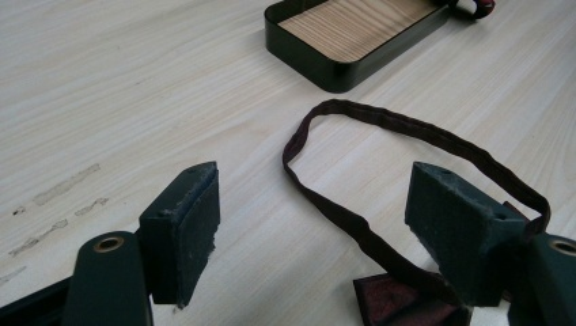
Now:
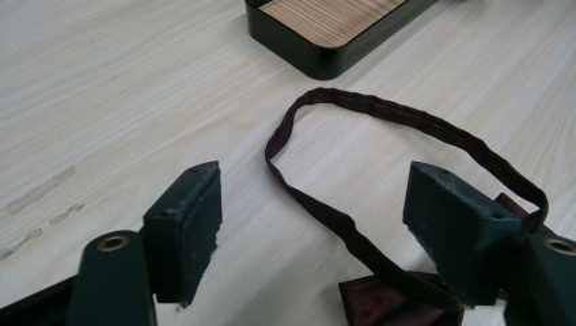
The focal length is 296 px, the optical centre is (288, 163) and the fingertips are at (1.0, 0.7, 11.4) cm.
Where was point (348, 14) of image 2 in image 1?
[359, 34]
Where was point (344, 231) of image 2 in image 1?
[357, 231]
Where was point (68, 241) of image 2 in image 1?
[92, 232]
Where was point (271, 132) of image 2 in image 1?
[287, 138]
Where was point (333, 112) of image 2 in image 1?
[345, 122]
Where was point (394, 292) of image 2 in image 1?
[406, 291]
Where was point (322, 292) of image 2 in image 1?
[336, 289]
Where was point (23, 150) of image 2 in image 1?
[51, 145]
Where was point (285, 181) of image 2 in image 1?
[301, 184]
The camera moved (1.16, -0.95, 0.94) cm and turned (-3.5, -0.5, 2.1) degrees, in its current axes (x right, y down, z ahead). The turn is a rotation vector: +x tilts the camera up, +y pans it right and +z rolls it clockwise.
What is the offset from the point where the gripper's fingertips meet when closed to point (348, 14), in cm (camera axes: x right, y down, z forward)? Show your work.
Same point in image 1: (359, 34)
Lens distortion: small
Corrected for the turn = (359, 34) rotated by (3.5, 0.5, -2.1) degrees = (359, 9)
Shift in x = 359 − 348 = 11 px
Pixels from centre = 359 − 288 = 71 px
Depth = (focal length × move right − pixels from centre × move ahead) / shift = (296 × 1.16 − 71 × 0.94) / 11 = (343.36 − 66.74) / 11 = 276.62 / 11 = 25.1 cm
Right of the camera = (x − centre x) × depth / focal length = (348 − 288) × 25.1 / 296 = 5.1 cm
Down from the camera = (y − centre y) × depth / focal length = (14 − 163) × 25.1 / 296 = -12.6 cm
Offset = (right, down, depth) − fingertips = (5.1, -12.6, 25.1) − (1.0, 0.7, 11.4) = (4.1, -13.3, 13.7) cm
Between the fingers? no
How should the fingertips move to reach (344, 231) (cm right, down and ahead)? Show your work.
Same point in image 1: (357, 231)
Lens distortion: small
Corrected for the turn = (357, 231) rotated by (3.5, 0.5, -2.1) degrees = (361, 210)
Shift in y = 210 − 231 = -21 px
Pixels from centre = 210 − 163 = 47 px
Depth = (focal length × move down − pixels from centre × move ahead) / shift = (296 × (-0.95) − 47 × 0.94) / (-21) = (-281.2 − 44.18) / (-21) = -325.38 / (-21) = 15.5 cm
Right of the camera = (x − centre x) × depth / focal length = (344 − 288) × 15.5 / 296 = 2.9 cm
Down from the camera = (y − centre y) × depth / focal length = (231 − 163) × 15.5 / 296 = 3.6 cm
Offset = (right, down, depth) − fingertips = (2.9, 3.6, 15.5) − (1.0, 0.7, 11.4) = (1.9, 2.9, 4.1) cm
Between the fingers? no
